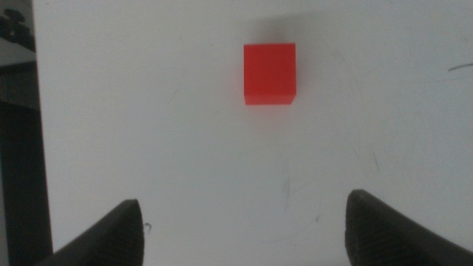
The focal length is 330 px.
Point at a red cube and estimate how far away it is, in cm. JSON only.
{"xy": [269, 73], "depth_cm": 30.3}
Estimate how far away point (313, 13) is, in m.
0.357
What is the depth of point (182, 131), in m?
0.354
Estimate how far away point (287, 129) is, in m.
0.346
